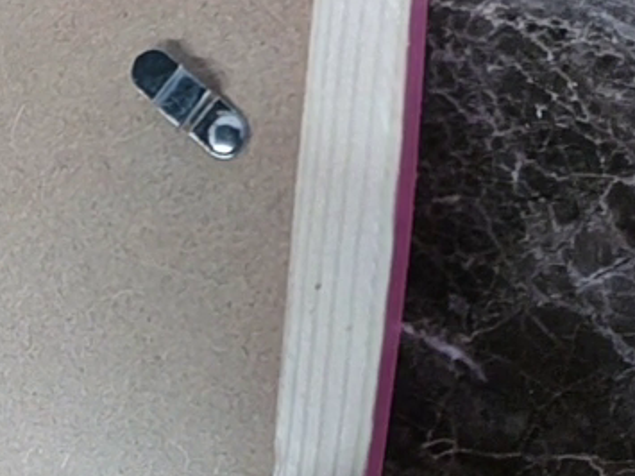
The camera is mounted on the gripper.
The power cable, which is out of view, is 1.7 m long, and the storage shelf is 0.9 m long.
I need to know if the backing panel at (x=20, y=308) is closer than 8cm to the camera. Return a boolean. False
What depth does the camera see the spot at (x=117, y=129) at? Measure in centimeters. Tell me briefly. Somewhere near 10.4cm.
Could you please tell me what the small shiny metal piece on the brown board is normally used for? It looks like a turn clip, which is normally used to hold a picture frame's back in place.
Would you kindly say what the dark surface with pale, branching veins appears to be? It appears to be a tabletop or similar surface with a dark marble pattern.
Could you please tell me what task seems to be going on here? No task is clearly under way, but the camera seems to be looking closely at the back of a framed item lying on a surface.
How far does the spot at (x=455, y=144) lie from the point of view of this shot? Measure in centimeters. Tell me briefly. I'd estimate 9.9cm.
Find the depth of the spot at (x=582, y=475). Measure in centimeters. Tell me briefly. 9.4cm or so.
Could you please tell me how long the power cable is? It is 1.7 m long.
